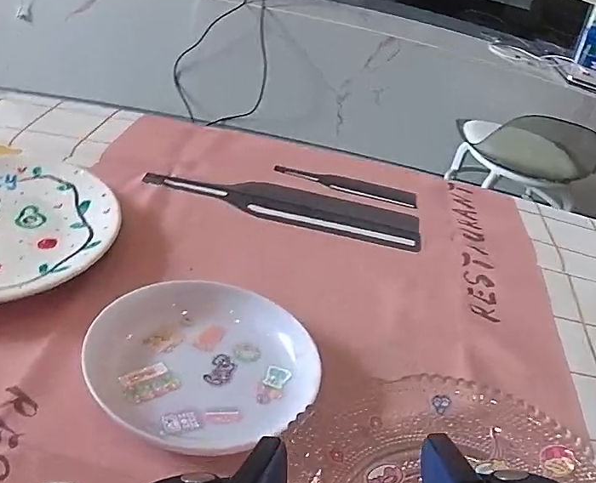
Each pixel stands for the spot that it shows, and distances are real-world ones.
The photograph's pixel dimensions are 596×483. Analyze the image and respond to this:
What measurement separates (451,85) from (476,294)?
1100 millimetres

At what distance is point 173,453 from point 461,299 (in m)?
0.186

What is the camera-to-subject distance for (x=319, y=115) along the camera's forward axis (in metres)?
1.430

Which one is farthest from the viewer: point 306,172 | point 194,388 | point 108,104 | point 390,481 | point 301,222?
point 108,104

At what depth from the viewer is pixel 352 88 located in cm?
139.0

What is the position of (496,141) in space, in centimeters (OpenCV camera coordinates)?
(35.8, -18.7, 111.1)

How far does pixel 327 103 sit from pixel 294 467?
1.255 m

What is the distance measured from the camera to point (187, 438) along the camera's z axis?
0.735ft

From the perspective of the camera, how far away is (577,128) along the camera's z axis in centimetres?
104.9

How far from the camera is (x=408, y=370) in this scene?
0.282 metres

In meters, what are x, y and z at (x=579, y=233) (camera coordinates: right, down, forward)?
(0.209, -0.009, 0.442)

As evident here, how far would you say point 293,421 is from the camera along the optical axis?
0.235 m

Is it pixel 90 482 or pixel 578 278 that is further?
pixel 578 278

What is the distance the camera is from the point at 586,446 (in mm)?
257

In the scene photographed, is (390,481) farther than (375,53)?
No

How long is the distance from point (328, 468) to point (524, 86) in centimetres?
128.3

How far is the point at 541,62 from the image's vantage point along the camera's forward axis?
4.740 ft

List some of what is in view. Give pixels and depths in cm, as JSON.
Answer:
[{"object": "pink mat", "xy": [351, 259], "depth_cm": 35.1}, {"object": "small white bowl", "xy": [203, 366], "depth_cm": 25.9}, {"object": "stool", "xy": [530, 151], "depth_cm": 110.4}]
